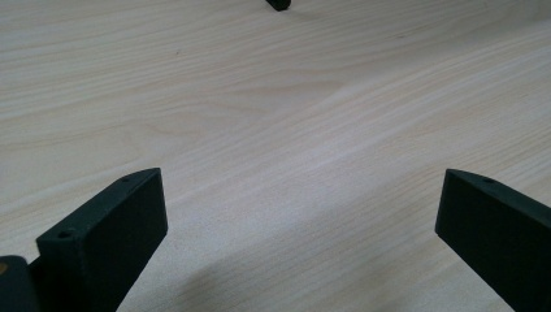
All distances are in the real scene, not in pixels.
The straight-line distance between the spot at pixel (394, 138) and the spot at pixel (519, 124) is 3.6 inches.
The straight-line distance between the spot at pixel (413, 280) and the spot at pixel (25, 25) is 14.4 inches.
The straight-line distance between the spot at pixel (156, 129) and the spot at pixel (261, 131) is 2.7 inches.
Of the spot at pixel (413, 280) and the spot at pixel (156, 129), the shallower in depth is the spot at pixel (413, 280).
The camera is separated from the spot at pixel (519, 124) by 7.6 inches.
